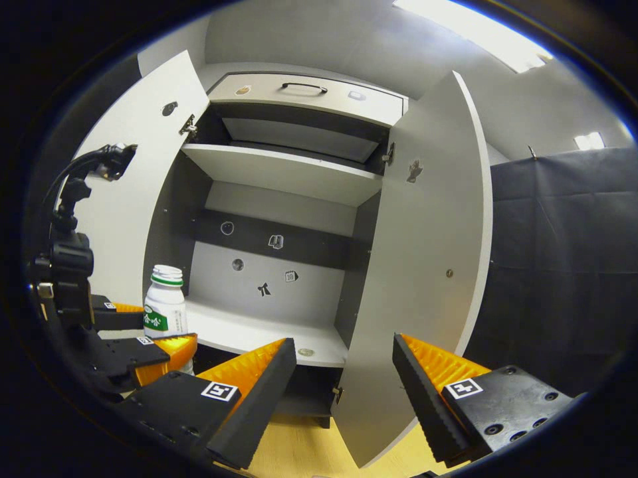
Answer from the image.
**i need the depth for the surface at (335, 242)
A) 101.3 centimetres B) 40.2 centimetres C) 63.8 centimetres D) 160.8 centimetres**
C) 63.8 centimetres

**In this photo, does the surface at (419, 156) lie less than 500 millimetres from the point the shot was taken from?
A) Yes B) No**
A) Yes

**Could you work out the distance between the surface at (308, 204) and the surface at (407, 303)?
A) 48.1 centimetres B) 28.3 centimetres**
A) 48.1 centimetres

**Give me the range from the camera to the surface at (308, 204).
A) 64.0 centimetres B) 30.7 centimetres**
A) 64.0 centimetres

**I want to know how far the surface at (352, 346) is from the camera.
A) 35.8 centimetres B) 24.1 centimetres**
A) 35.8 centimetres

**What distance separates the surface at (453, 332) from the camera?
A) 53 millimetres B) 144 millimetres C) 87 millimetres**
B) 144 millimetres

